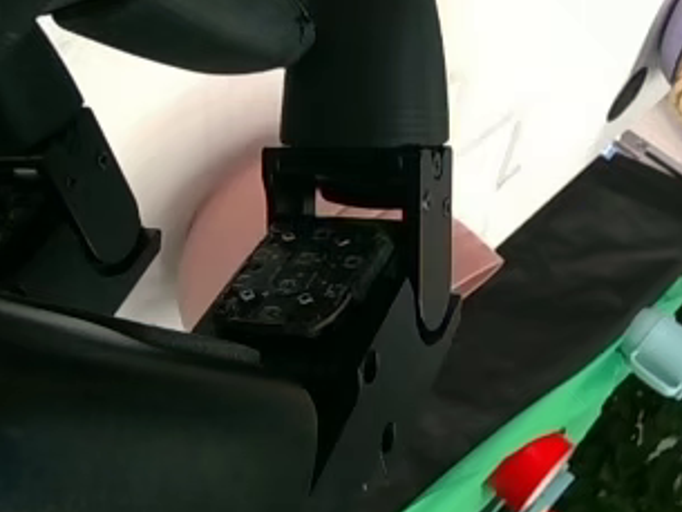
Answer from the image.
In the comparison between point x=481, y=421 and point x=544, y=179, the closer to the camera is point x=544, y=179.
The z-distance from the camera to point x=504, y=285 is 0.973 m.
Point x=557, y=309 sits 0.968 m from the camera.
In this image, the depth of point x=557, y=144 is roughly 0.727 m.
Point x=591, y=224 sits 1.008 m from the camera.
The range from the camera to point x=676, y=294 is 1.113 m.
